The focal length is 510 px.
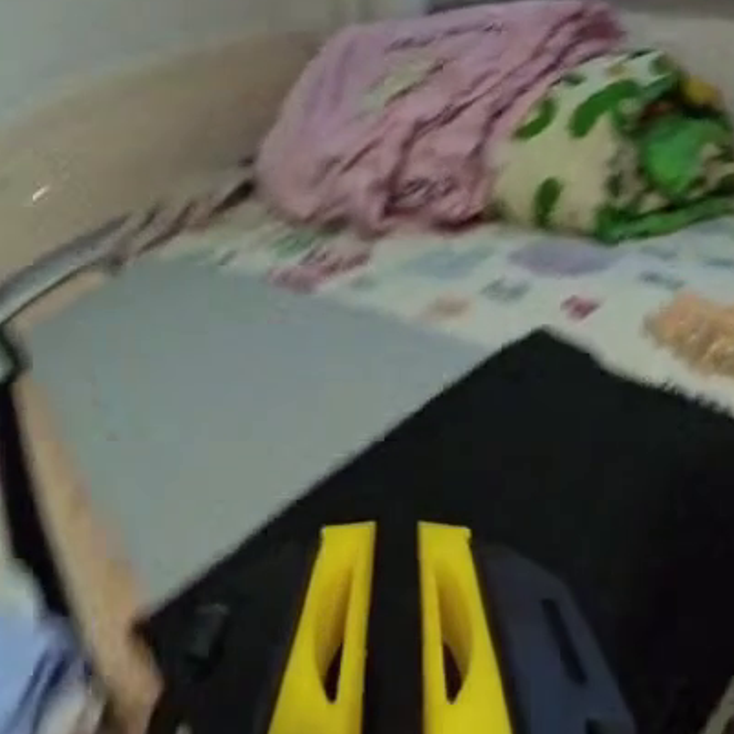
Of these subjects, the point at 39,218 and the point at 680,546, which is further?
the point at 39,218

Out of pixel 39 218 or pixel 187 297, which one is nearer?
pixel 187 297

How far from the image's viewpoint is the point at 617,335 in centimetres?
82.6

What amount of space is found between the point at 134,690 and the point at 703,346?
96.0 centimetres

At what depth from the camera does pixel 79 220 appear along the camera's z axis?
2665mm

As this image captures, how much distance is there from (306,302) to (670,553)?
2.999 ft

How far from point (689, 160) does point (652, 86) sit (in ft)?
0.765

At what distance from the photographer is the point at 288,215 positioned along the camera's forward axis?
186.9 centimetres

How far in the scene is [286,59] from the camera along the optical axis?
3027mm

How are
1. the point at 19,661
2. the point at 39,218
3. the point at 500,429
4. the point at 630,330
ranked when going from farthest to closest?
1. the point at 39,218
2. the point at 630,330
3. the point at 500,429
4. the point at 19,661

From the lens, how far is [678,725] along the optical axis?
0.309m

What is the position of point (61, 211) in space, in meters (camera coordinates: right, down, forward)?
(-1.664, -0.954, 2.594)

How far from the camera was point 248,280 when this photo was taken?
1.403 m

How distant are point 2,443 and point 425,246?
1.119 metres

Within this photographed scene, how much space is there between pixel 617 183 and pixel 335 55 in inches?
50.53

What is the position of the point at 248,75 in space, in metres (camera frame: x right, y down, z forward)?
(-0.714, -1.814, 2.950)

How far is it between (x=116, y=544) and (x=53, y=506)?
8.50 inches

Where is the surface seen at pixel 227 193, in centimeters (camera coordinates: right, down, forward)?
(-64.6, -84.3, 239.1)

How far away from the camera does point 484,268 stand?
45.46 inches

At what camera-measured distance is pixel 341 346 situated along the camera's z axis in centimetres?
95.4

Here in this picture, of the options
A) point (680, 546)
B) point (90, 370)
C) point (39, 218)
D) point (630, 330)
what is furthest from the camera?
point (39, 218)

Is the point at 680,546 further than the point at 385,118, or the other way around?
the point at 385,118

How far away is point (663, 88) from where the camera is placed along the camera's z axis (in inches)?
50.62
